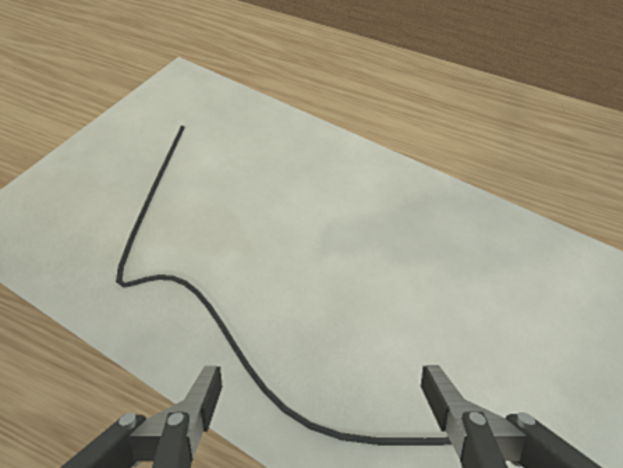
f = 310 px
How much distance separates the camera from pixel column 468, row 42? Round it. Somewhere near 156 cm.
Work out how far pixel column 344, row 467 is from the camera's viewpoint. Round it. About 18 cm.
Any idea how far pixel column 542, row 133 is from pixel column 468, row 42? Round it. My estimate is 158 cm.
